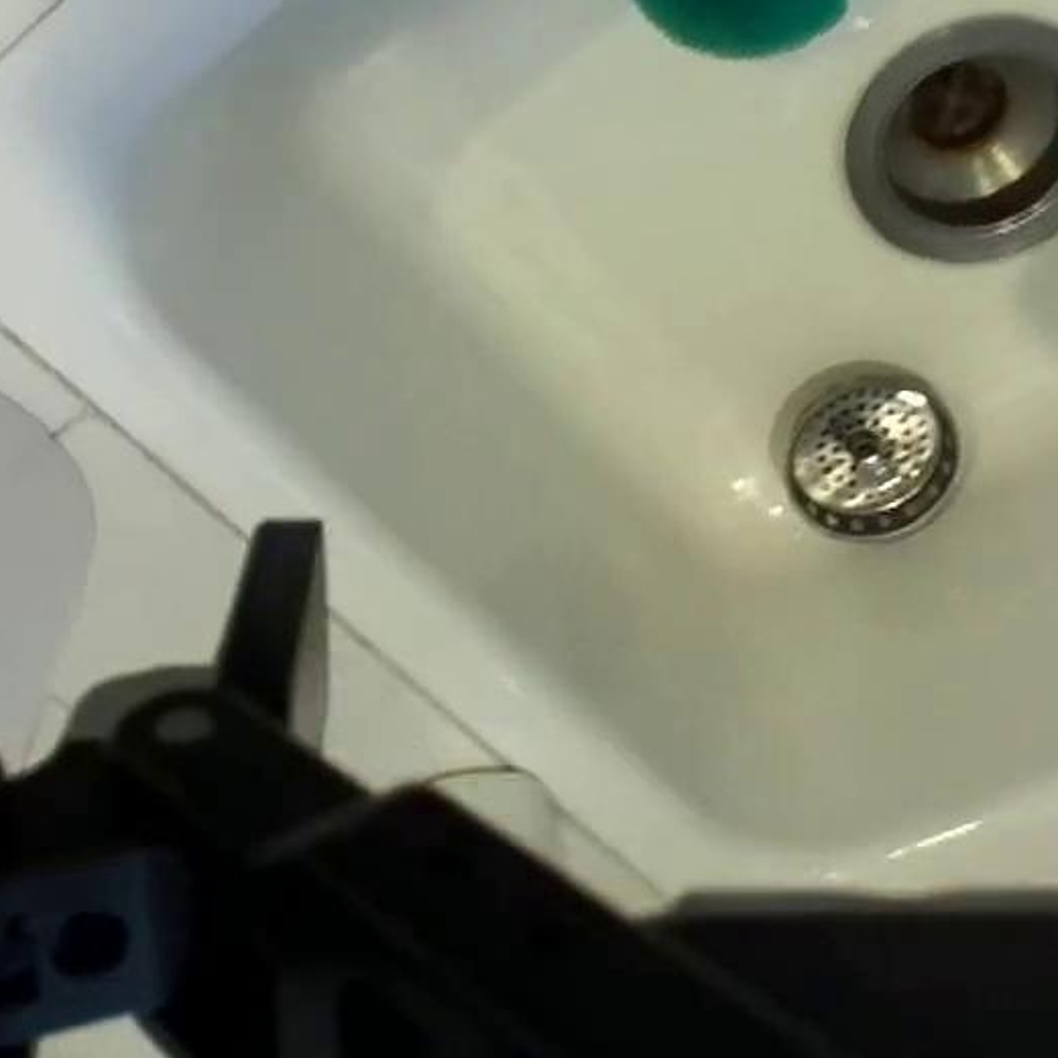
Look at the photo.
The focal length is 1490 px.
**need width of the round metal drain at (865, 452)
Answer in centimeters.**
8.1 centimeters.

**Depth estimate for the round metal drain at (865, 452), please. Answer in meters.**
0.705 meters.

